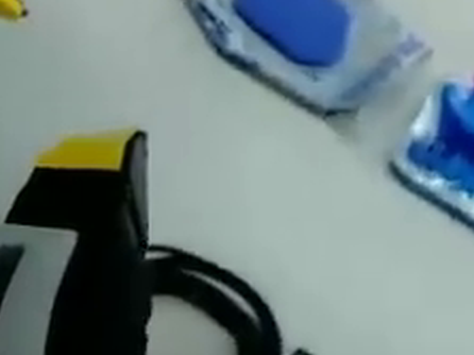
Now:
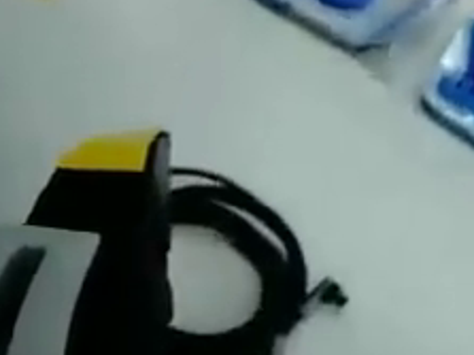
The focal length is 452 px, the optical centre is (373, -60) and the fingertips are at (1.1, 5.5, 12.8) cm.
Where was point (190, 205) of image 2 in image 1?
[162, 274]
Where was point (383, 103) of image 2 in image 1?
[352, 168]
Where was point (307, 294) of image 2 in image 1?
out of view
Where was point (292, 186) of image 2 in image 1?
[264, 250]
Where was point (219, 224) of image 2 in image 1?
[193, 295]
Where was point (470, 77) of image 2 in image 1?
[442, 141]
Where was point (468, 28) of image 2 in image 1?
[439, 93]
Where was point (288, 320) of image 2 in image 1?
out of view
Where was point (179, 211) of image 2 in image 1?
[153, 281]
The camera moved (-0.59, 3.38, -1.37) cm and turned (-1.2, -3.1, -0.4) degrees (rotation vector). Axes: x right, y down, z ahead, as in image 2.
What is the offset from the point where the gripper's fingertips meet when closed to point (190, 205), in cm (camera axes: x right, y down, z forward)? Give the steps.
Same point in image 1: (162, 274)
Lens distortion: too large to triangulate
Estimated depth ≈ 19.4 cm
Right of the camera ≈ -9.7 cm
Down from the camera ≈ 13.9 cm
From the fingertips = (right, down, depth) − fingertips = (-9.7, 13.9, 19.4) − (1.1, 5.5, 12.8) = (-10.8, 8.4, 6.6) cm
Between the fingers? no
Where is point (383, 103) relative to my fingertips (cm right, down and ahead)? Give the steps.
Same point in image 1: (352, 168)
Lens distortion: too large to triangulate
Estimated depth ≈ 27.8 cm
Right of the camera ≈ 0.7 cm
Down from the camera ≈ 10.5 cm
From the fingertips = (right, down, depth) − fingertips = (0.7, 10.5, 27.8) − (1.1, 5.5, 12.8) = (-0.4, 5.0, 15.0) cm
Between the fingers? no
